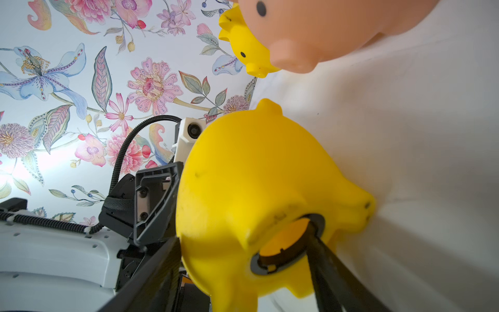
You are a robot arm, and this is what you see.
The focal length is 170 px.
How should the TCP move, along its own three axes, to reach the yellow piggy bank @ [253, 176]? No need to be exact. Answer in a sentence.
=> Move 4 mm to the right, 46 mm up and 2 mm back.
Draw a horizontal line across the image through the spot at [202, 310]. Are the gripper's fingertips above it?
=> Yes.
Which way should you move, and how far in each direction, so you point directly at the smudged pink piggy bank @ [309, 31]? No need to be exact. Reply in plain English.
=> 32 mm to the right and 98 mm up in the end effector's frame.
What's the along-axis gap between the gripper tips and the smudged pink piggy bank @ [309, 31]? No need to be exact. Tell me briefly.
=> Roughly 42 mm ahead of the tips.
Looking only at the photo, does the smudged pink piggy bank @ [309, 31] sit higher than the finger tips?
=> Yes.
